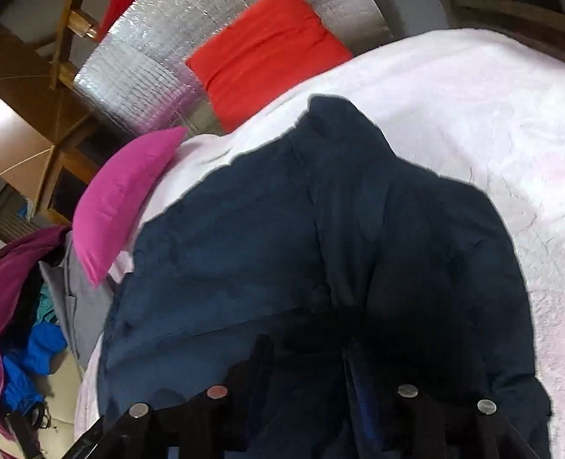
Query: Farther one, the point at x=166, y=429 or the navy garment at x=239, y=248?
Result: The navy garment at x=239, y=248 lies farther out.
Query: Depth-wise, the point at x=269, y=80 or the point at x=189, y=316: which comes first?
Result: It looks like the point at x=189, y=316 is nearer.
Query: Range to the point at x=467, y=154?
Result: I'd say 18.3 centimetres.
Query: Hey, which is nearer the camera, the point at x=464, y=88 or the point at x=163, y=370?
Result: The point at x=163, y=370 is closest.
